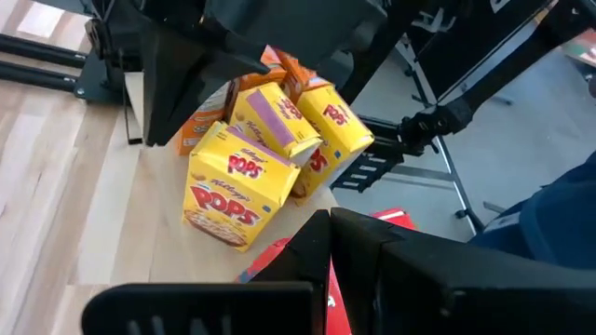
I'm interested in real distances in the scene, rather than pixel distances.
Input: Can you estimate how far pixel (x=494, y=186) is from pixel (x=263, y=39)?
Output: 262.6 centimetres
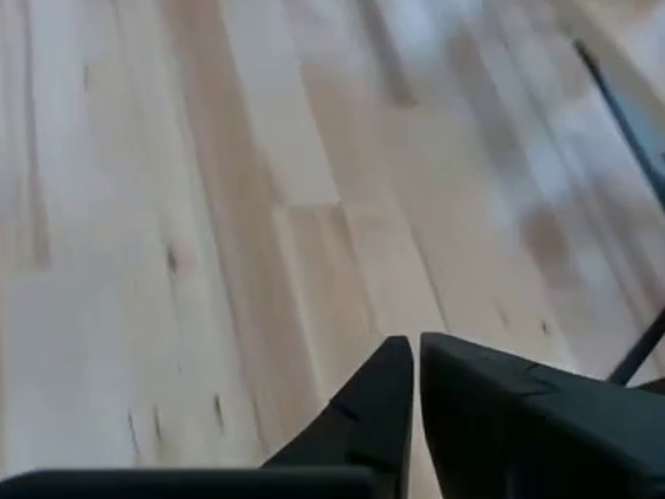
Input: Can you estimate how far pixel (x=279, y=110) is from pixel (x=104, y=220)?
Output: 14.5 centimetres
